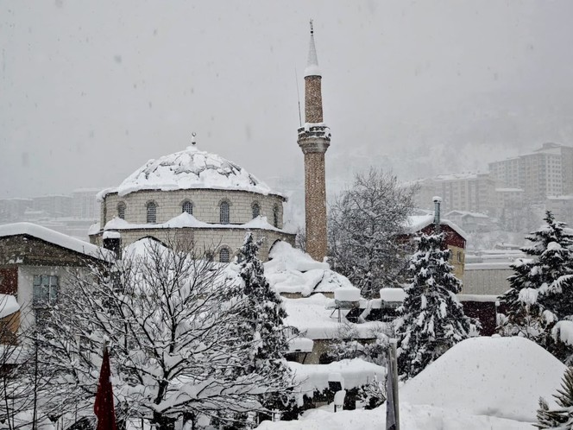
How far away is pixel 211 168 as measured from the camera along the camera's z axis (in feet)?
147

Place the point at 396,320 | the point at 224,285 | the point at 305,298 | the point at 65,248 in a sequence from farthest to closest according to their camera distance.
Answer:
the point at 305,298, the point at 396,320, the point at 65,248, the point at 224,285

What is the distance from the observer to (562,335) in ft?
74.6

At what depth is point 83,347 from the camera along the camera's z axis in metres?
14.2

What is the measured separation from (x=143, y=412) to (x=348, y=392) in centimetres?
1055

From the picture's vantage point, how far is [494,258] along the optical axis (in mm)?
71593

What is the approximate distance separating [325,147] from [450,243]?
1110 centimetres

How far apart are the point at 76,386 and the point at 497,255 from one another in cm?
6504

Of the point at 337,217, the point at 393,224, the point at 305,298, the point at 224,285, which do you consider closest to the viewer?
the point at 224,285

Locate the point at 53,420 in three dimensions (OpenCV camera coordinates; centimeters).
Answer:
(-519, 459, 1480)

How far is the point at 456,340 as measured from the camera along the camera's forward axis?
22.5 meters

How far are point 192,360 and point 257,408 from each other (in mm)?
1781

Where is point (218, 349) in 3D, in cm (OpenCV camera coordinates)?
(-148, 293, 1459)

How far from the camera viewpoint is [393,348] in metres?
9.49

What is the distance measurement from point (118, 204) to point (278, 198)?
10.8 meters

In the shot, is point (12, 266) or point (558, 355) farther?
point (558, 355)

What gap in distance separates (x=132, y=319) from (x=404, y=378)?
38.9 ft

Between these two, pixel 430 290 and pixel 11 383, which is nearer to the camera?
pixel 11 383

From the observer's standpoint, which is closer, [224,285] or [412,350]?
[224,285]

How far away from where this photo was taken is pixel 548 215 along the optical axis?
23935 mm

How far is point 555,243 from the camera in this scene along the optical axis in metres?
23.9

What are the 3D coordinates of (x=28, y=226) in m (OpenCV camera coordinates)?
(-7.47, 0.34, 19.16)

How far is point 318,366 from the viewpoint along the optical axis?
23.2 m
